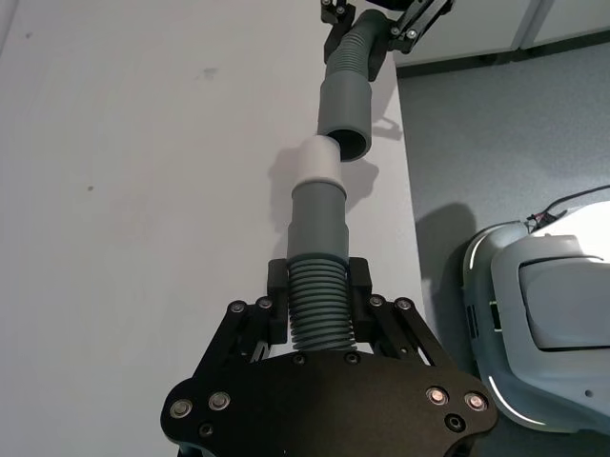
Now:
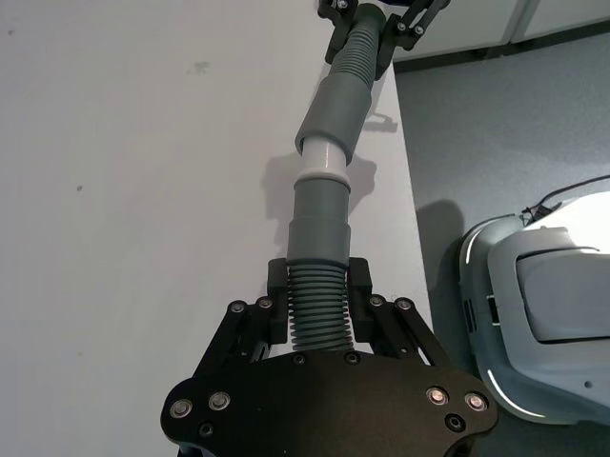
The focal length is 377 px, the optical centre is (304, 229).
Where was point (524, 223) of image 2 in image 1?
[529, 230]
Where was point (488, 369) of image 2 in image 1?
[489, 376]
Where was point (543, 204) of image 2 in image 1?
[549, 211]
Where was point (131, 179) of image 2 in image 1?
[139, 181]
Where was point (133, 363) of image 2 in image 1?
[137, 358]
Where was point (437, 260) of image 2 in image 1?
[440, 265]
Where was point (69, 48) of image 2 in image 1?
[83, 52]
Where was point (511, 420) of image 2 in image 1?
[511, 426]
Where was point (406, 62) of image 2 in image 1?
[412, 67]
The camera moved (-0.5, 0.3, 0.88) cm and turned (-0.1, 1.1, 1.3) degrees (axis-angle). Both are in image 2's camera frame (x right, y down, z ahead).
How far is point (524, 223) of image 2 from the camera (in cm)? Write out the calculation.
In image 1: (529, 230)
Lens distortion: small
With the camera's turn undone = (529, 230) rotated by (0.1, -1.1, -1.3) degrees = (519, 224)
Disparity in x = 519 - 524 = -5 px, too small to triangulate
Depth by eye ≈ 85.9 cm
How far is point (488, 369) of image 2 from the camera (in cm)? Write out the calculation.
In image 1: (489, 376)
Lens distortion: small
With the camera's turn undone = (489, 376) rotated by (0.1, -1.1, -1.3) degrees = (483, 370)
Disparity in x = 483 - 488 = -5 px, too small to triangulate
Depth by eye ≈ 80.1 cm
